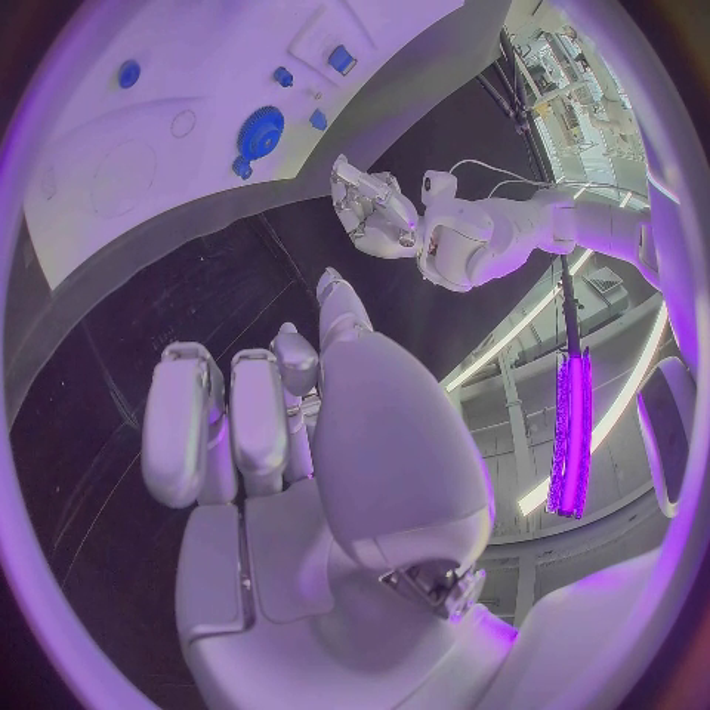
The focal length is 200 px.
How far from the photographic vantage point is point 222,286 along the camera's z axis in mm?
672

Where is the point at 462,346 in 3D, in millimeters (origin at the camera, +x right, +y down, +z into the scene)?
(772, -44, 1237)

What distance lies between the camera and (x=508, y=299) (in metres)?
1.08

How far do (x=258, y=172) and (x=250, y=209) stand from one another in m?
0.09

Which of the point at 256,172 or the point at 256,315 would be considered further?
the point at 256,315

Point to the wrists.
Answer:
(453, 246)

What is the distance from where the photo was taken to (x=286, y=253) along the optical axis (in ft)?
2.55

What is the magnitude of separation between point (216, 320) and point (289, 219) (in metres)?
0.45

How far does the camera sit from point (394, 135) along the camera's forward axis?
1.531 ft

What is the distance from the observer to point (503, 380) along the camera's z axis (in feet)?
7.44

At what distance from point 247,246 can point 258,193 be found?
1.602ft

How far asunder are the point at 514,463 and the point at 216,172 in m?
3.36

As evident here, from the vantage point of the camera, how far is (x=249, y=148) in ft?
0.54

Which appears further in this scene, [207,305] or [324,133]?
[207,305]

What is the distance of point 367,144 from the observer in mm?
423

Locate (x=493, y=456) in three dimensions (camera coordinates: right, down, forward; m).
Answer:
(2.078, 1.174, 2.298)

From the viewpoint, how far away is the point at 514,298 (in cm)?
107.9
